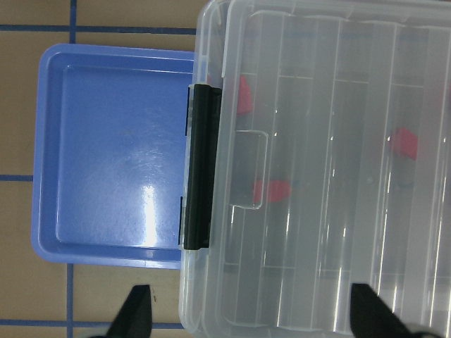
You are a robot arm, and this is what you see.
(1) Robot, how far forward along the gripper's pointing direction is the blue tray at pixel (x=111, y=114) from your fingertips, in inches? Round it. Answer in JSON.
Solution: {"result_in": 15}
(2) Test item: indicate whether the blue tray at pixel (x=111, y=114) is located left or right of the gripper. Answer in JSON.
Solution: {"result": "left"}
